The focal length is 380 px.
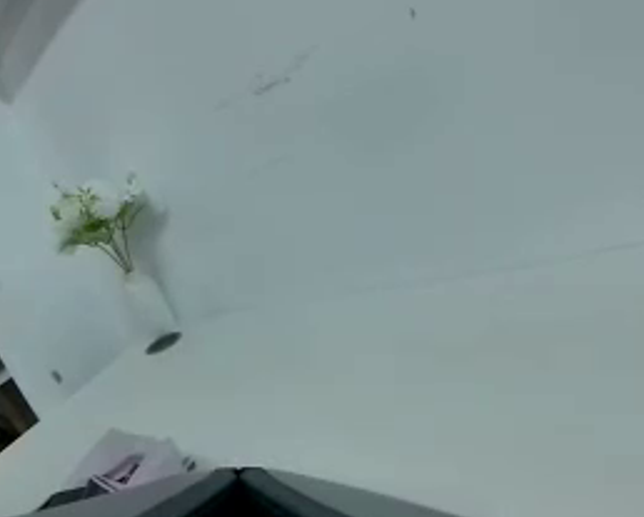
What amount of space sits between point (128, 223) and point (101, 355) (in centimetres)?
34.7

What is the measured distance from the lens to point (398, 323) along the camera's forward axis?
15.80 inches

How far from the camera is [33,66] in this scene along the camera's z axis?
1.780ft

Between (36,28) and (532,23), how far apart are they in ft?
2.48

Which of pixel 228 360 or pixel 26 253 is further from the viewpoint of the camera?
pixel 26 253

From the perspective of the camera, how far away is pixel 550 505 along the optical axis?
16.7 cm

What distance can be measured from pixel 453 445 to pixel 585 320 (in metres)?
0.16

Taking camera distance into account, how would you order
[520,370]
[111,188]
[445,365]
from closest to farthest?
[520,370], [445,365], [111,188]

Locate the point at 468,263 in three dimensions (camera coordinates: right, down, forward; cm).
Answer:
(16.3, 0.4, 42.1)

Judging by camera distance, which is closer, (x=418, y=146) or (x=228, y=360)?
(x=418, y=146)

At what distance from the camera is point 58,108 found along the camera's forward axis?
563 mm

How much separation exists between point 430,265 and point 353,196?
0.12m

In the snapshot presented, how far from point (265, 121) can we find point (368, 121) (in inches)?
4.95

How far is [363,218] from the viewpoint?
1.474 feet

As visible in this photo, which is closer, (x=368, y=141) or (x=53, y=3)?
(x=368, y=141)

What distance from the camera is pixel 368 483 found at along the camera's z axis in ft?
0.73

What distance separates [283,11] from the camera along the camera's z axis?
0.38 m

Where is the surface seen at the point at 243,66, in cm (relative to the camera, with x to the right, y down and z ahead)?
(-8.8, -23.5, 42.6)

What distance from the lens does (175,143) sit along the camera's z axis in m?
0.51

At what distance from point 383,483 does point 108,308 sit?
28.55 inches

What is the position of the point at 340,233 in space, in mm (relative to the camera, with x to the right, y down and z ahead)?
(23, -31, 467)

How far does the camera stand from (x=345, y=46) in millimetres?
379

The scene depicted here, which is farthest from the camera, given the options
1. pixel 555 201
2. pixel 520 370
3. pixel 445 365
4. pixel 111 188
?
pixel 111 188
